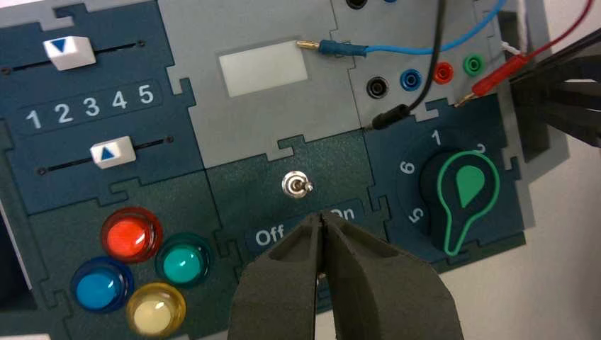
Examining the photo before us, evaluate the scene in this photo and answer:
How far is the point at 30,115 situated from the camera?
0.165m

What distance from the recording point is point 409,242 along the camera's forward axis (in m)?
0.203

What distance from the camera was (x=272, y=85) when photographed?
0.604 feet

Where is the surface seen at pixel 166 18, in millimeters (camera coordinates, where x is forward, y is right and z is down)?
(173, -76, -87)

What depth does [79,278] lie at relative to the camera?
168 millimetres

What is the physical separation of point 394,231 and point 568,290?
15.3 centimetres

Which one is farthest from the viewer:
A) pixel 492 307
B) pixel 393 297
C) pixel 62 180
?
pixel 492 307

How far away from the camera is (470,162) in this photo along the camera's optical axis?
18.5 centimetres

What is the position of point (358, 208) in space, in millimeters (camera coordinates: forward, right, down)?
(197, 37, 24)

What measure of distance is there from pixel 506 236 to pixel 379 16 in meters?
0.172

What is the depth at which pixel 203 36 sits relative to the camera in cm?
17.6

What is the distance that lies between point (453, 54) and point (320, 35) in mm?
89

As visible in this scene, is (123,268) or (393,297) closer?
(393,297)

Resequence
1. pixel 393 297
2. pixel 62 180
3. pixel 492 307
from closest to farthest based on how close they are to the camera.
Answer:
1. pixel 393 297
2. pixel 62 180
3. pixel 492 307

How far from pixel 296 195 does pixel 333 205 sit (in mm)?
25

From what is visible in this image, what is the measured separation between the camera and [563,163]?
8.71 inches

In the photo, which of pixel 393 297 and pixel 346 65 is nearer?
pixel 393 297

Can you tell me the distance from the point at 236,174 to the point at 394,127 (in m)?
0.104

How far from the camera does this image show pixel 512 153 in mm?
211

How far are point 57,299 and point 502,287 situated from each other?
291 millimetres

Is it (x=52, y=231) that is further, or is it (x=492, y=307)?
(x=492, y=307)

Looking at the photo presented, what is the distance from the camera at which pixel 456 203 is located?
184 mm

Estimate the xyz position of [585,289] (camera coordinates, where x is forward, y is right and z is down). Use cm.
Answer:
(23.2, 21.7, 9.0)
